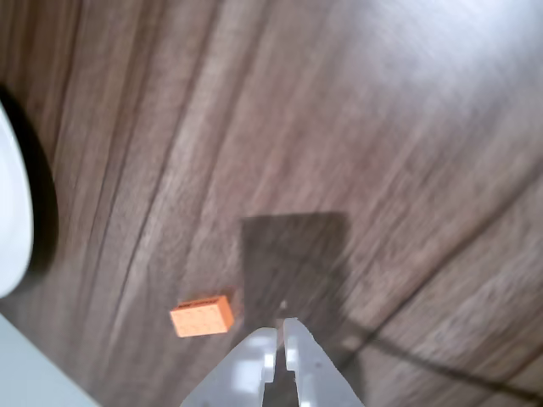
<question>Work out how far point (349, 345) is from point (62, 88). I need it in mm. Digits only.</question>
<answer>244</answer>
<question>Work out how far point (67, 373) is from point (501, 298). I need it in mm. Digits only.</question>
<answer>333</answer>
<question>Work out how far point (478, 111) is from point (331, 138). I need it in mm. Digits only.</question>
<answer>56</answer>
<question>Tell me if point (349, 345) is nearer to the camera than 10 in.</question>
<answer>yes</answer>
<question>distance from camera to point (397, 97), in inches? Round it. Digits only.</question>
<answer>5</answer>
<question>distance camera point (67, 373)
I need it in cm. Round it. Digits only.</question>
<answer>28</answer>
